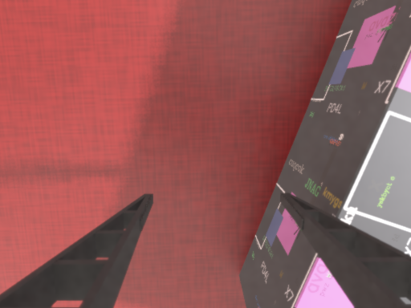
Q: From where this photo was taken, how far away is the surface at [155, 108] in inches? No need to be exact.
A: 8
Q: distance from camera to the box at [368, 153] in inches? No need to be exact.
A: 5
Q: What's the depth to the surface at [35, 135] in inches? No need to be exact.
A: 8
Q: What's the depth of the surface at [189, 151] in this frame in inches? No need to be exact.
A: 8
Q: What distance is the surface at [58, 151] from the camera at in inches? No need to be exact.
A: 8
